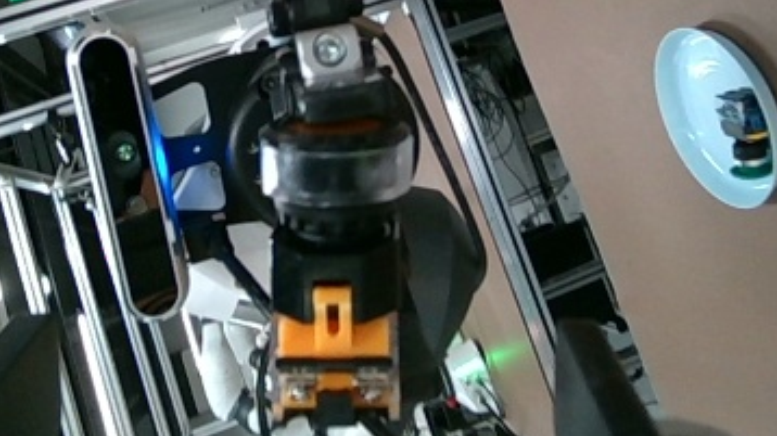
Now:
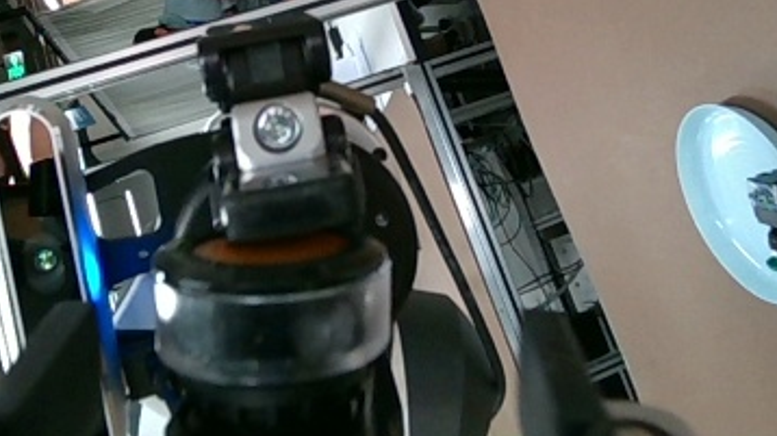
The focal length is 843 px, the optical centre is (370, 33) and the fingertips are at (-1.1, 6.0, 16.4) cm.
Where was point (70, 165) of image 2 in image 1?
[142, 77]
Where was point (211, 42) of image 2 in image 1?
out of view
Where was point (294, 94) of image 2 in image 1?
[339, 24]
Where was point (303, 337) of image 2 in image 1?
[361, 177]
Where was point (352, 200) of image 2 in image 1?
[387, 97]
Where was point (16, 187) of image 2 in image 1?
[97, 93]
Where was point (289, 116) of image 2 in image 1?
[338, 40]
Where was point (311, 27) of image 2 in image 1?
out of view
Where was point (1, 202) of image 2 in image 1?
[89, 105]
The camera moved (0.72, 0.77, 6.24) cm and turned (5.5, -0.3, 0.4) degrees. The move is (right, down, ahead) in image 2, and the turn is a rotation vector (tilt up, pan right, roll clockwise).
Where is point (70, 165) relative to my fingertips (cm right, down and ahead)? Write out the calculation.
In image 1: (142, 77)
Lens distortion: small
Without the rotation = (142, 77) rotated by (-5.5, 0.3, -0.4) degrees = (145, 160)
Parallax in x = 145 - 70 = 75 px
Pixels from centre = 145 - 370 = -225 px
Depth = (focal length × move right - pixels from centre × move ahead) / parallax = (843 × 0.72 - (-225) × 6.24) / 75 = (606.96 - (-1404)) / 75 = 2010.96 / 75 = 26.8 cm
Right of the camera = (x - centre x) × depth / focal length = (70 - 370) × 26.8 / 843 = -9.5 cm
Down from the camera = (y - centre y) × depth / focal length = (165 - 33) × 26.8 / 843 = 4.2 cm
Offset = (right, down, depth) - fingertips = (-9.5, 4.2, 26.8) - (-1.1, 6.0, 16.4) = (-8.4, -1.8, 10.4) cm
Between the fingers? no
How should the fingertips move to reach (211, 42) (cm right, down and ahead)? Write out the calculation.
In image 1: out of view, so can't triangulate
Depth by eye ≈ 17.0 cm
Right of the camera = (x - centre x) × depth / focal length = (211 - 370) × 17.0 / 843 = -3.2 cm
Down from the camera = (y - centre y) × depth / focal length = (42 - 33) × 17.0 / 843 = 0.2 cm
Offset = (right, down, depth) - fingertips = (-3.2, 0.2, 17.0) - (-1.1, 6.0, 16.4) = (-2.1, -5.8, 0.6) cm
Between the fingers? no
